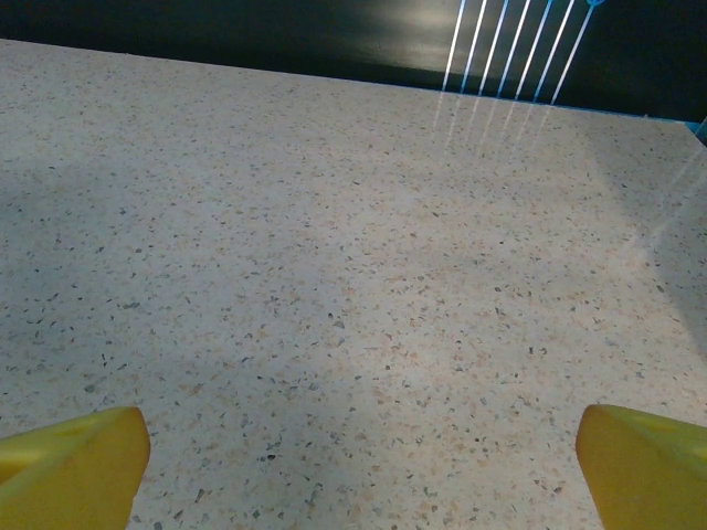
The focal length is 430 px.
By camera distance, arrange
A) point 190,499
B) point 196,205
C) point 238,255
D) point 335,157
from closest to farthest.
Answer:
point 190,499
point 238,255
point 196,205
point 335,157

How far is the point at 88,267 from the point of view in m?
0.223

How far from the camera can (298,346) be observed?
0.202m

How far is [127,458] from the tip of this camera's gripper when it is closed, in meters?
0.048

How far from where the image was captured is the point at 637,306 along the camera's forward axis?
238mm

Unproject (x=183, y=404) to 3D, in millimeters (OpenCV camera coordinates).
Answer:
(-71, 56, 177)

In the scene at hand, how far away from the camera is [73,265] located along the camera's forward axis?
8.79 inches

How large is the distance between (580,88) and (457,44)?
0.132 meters

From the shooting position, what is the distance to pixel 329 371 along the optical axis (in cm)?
19.4

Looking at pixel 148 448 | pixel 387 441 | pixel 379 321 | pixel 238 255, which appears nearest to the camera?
pixel 148 448

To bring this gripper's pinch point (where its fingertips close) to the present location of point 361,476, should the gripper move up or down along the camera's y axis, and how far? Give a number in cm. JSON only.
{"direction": "down", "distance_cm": 4.4}

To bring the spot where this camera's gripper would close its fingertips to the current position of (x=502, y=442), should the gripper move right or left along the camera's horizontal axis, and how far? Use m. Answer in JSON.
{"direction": "right", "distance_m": 0.060}

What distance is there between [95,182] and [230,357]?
0.162 meters

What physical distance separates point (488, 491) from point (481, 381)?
4.8 cm

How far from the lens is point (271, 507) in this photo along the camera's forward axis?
154 mm

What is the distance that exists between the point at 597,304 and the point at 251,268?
0.190 meters

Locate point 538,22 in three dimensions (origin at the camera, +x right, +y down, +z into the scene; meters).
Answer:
(0.165, -0.223, 0.386)

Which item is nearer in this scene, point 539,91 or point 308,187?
point 308,187

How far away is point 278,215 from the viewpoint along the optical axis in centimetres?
26.4

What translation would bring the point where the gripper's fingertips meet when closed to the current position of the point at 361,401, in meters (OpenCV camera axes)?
(0.001, 0.022, 0.092)

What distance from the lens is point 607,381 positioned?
0.203m

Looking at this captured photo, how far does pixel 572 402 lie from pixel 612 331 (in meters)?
0.054

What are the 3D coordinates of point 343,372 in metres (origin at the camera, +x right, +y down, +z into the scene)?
(-0.005, 0.046, 0.194)

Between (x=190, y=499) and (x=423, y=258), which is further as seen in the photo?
(x=423, y=258)

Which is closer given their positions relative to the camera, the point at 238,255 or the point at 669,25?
the point at 238,255

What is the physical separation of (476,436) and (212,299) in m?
0.138

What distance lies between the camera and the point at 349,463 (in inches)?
6.59
